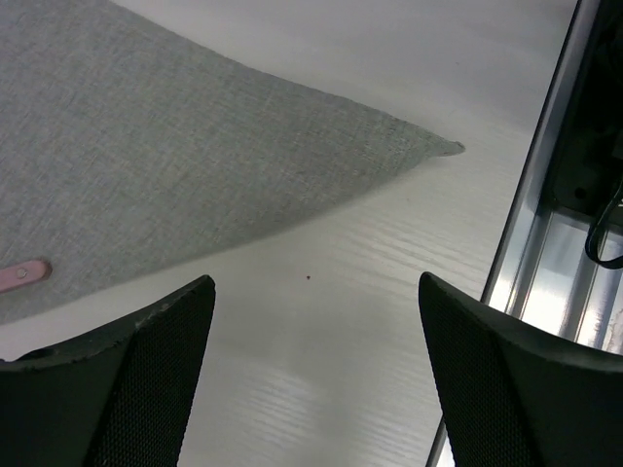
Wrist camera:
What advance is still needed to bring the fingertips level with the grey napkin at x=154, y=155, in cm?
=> 10.3 cm.
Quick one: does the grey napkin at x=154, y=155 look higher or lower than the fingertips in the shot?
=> Higher.
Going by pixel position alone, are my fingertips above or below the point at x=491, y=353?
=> Above.
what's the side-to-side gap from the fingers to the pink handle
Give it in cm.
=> Left: 16.4 cm.
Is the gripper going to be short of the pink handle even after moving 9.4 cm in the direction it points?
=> No.
